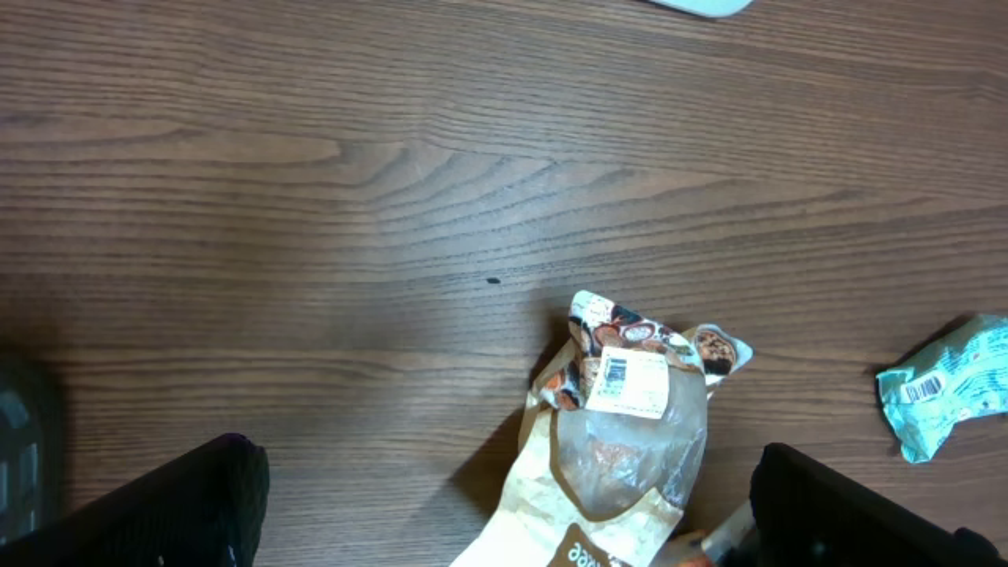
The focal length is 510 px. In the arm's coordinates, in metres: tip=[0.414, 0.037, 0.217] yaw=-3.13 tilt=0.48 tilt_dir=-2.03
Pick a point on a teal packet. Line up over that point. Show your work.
Teal packet: pixel (947, 388)
Going straight down, the gripper lands at: (419, 327)
Error right in the picture ~ 0.385 m
Error up in the picture ~ -0.047 m
Picture right, in the arm's axes = (cos(yaw), sin(yaw)) = (cos(-3.13), sin(-3.13)) = (-1.000, -0.012)
Picture up, in the arm's axes = (-sin(yaw), cos(yaw)) = (0.012, -1.000)
Move = error right * picture right + error up * picture up = 0.385 * (-1.000, -0.012) + (-0.047) * (0.012, -1.000) = (-0.386, 0.042) m
Target = tip + move = (0.414, 0.037) + (-0.386, 0.042) = (0.028, 0.079) m
Distance to move = sqrt((-0.386)**2 + 0.042**2) = 0.388 m
Lined up before moving (within 0.02 m)? 0.388 >= 0.02, so no
